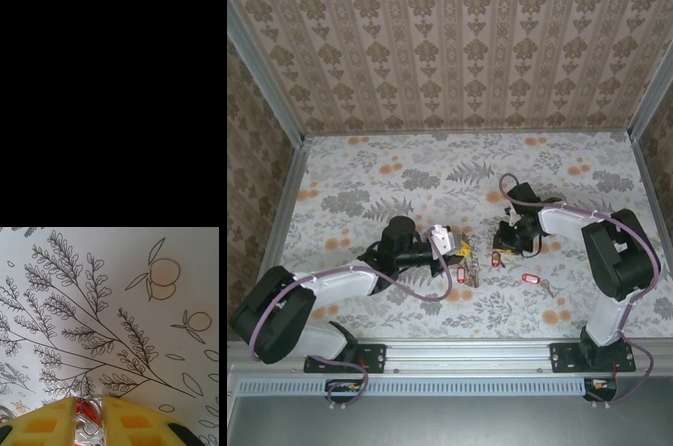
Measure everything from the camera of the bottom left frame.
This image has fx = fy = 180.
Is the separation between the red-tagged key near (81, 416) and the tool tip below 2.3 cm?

Yes.

